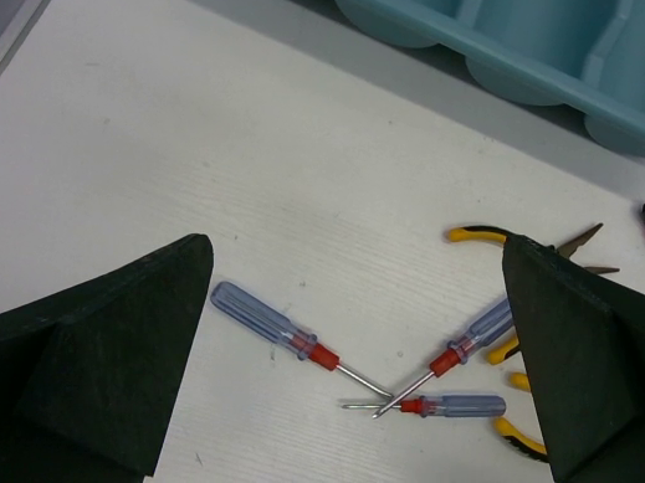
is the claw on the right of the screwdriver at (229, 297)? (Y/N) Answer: Y
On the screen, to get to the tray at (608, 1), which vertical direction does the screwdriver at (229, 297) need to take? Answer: Up
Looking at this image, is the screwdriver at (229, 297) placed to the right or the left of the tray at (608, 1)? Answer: Left
